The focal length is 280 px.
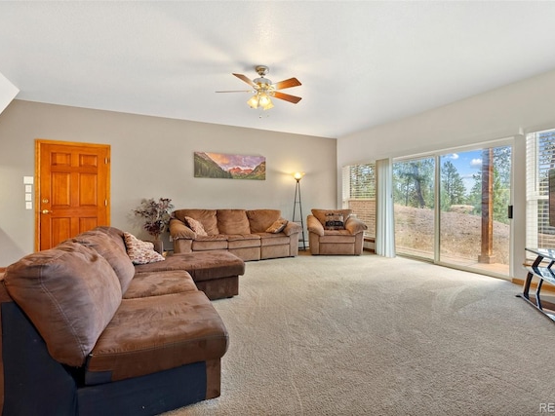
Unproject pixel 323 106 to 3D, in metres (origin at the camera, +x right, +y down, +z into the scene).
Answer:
(0.76, -1.68, 4.53)

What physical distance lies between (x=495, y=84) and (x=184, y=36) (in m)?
3.87

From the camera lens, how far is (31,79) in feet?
12.1

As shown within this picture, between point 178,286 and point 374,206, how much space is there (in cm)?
482

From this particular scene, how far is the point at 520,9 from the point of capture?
2.13 meters

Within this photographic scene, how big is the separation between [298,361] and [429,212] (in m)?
3.99

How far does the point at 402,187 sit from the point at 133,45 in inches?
189

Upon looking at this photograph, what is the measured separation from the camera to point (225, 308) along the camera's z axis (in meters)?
2.84

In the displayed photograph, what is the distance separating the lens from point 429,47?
8.85ft

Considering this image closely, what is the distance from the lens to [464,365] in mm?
1746

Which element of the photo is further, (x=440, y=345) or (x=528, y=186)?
(x=528, y=186)

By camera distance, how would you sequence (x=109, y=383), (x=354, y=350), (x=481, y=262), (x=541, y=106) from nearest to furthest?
(x=109, y=383), (x=354, y=350), (x=541, y=106), (x=481, y=262)

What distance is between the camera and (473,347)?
197 centimetres

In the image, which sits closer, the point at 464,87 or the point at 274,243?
the point at 464,87

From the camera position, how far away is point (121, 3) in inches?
88.4

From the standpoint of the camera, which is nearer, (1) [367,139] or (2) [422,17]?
(2) [422,17]

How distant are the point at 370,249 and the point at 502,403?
185 inches

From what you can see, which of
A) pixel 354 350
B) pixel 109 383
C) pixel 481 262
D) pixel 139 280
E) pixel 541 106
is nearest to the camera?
pixel 109 383

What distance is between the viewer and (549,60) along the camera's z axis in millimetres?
2907

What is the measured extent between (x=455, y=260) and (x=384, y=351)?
3.21m

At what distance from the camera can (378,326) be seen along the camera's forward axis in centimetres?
234

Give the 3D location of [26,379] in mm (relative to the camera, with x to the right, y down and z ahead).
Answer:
(-1074, 738, 1243)

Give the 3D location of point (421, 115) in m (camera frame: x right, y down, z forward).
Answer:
(2.55, -1.63, 4.74)
